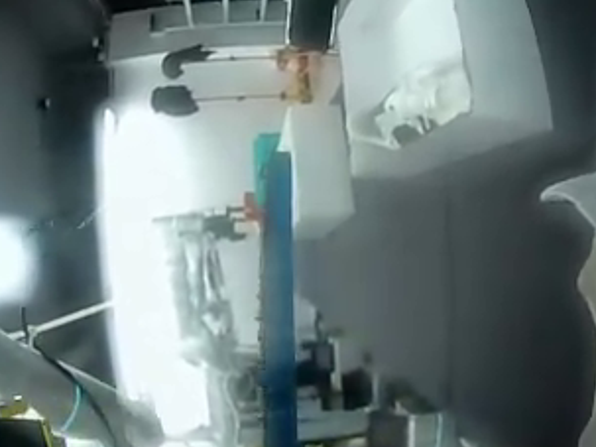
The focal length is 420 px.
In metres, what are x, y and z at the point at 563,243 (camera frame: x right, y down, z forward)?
(0.251, 0.009, 0.337)

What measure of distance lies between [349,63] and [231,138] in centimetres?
394.9

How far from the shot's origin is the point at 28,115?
3682 mm

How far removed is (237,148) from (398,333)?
3.938m

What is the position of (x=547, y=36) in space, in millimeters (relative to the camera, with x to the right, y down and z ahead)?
(240, -194, 325)

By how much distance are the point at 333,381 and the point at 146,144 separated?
3.209 metres

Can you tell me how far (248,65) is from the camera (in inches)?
179.25

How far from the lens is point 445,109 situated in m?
0.423

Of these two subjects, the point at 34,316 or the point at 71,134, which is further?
the point at 71,134

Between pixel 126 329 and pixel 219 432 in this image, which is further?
pixel 126 329

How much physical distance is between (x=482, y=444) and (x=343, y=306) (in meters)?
0.741

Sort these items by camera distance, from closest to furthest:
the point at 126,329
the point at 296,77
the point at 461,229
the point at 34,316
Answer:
the point at 461,229, the point at 34,316, the point at 126,329, the point at 296,77

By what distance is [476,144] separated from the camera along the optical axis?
1.429ft

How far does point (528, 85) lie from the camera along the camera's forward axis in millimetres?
336

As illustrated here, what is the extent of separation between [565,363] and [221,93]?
462.8 centimetres

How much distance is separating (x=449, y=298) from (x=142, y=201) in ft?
14.003

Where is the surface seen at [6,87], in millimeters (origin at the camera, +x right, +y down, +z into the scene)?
(-2785, -1463, 3185)

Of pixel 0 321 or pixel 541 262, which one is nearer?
pixel 541 262

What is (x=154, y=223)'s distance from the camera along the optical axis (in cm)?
165.9

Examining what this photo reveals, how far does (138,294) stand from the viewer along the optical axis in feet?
13.963

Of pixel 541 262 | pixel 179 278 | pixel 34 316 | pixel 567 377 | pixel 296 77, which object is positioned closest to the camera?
pixel 567 377

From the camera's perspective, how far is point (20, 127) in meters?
3.533

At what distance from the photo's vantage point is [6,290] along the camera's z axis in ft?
10.521
